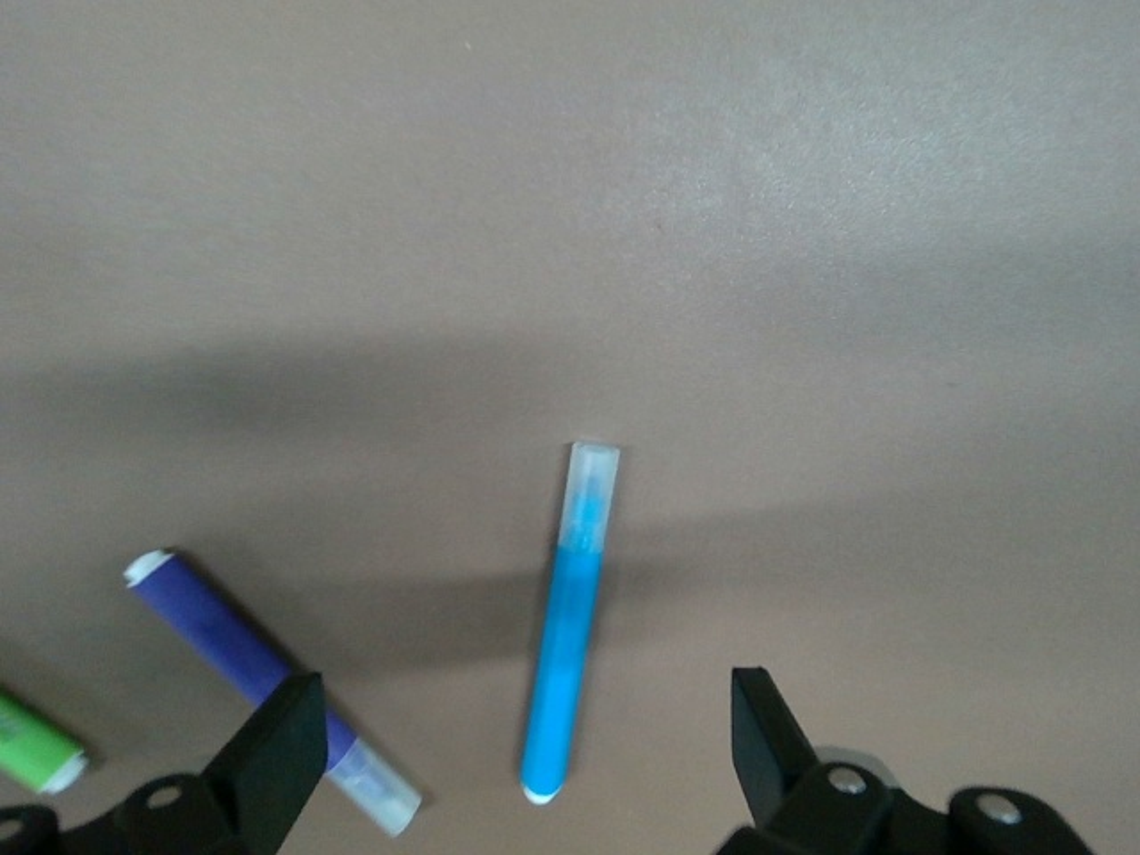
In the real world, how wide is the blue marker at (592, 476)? 1.5 cm
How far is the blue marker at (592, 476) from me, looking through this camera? 22.6 cm
